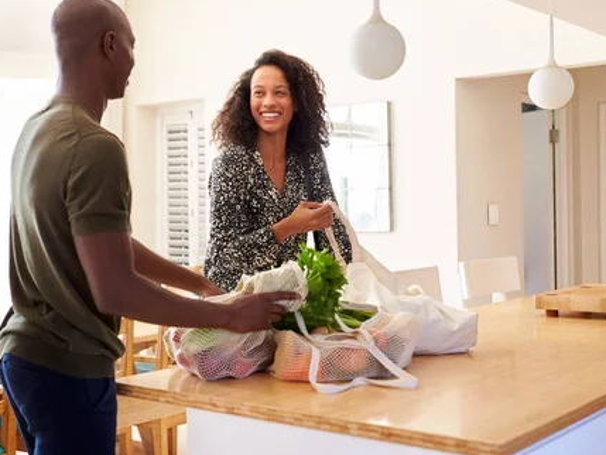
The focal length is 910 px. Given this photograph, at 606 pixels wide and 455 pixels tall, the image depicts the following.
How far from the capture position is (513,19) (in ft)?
16.1

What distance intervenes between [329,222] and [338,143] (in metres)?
3.61

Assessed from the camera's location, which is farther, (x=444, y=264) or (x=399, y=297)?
(x=444, y=264)

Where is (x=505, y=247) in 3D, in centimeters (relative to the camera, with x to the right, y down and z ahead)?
(124, 13, 557)

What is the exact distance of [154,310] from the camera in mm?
1485

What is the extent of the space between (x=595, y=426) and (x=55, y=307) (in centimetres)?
94

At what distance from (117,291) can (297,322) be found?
1.26 feet

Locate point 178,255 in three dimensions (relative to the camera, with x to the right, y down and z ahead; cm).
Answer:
(-91, 20, 674)

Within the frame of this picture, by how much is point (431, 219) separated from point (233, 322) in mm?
3763

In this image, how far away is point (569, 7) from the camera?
3103 mm

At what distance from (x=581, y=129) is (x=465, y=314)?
189 inches

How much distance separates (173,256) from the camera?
22.3ft

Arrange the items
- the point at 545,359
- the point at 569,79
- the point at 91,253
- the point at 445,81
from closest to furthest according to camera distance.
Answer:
the point at 91,253 → the point at 545,359 → the point at 569,79 → the point at 445,81

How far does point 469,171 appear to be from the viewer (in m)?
5.26

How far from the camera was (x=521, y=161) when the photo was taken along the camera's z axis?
5901 mm

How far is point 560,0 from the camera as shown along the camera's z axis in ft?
9.80

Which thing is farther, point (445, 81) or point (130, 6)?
point (130, 6)

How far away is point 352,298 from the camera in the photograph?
1925 millimetres

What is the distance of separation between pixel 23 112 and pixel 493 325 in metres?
4.59

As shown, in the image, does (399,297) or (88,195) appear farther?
(399,297)

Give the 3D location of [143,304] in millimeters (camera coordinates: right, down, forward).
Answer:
(-255, 123, 1470)

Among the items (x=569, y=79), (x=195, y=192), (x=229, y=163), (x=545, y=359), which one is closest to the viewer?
(x=545, y=359)

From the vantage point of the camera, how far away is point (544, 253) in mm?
6275
